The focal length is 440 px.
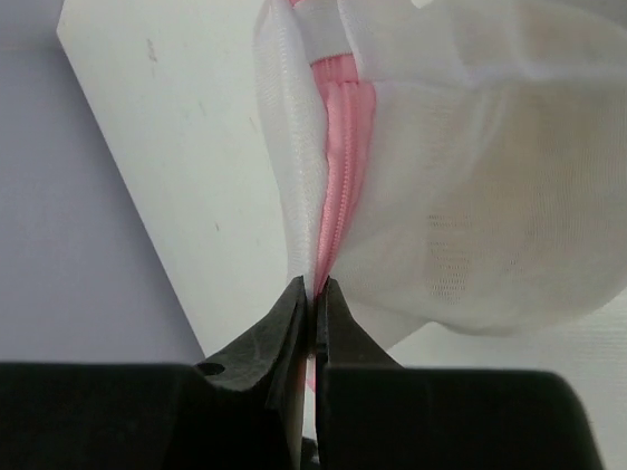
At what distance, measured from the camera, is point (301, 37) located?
0.119 m

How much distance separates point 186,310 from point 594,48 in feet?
2.136

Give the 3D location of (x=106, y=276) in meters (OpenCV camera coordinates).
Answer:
(-0.327, 0.065, 0.702)

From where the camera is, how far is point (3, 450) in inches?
1.22

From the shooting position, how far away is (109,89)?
2.062ft

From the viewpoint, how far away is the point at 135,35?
0.524 meters

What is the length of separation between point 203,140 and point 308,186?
0.413 m

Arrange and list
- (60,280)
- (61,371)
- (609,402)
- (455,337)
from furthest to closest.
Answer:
(60,280) > (455,337) > (609,402) > (61,371)

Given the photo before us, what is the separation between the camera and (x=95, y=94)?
0.671 meters

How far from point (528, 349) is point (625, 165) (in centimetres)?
15.5

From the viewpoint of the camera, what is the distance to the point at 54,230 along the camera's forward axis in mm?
674

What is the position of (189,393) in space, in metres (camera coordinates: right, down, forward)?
(-0.010, 0.013, 0.037)

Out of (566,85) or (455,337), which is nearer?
(566,85)

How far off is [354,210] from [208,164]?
0.408 metres

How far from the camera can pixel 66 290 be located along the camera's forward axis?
66.6cm

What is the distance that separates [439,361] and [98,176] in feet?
2.037

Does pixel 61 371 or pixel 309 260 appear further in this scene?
pixel 309 260

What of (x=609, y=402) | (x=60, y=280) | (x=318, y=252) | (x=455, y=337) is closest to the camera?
(x=318, y=252)

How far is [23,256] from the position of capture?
0.645 m

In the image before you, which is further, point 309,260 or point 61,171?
point 61,171

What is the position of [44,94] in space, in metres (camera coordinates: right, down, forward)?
(-0.430, -0.224, 0.710)

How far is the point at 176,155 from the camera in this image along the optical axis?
0.555 metres

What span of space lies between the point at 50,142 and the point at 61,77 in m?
0.117
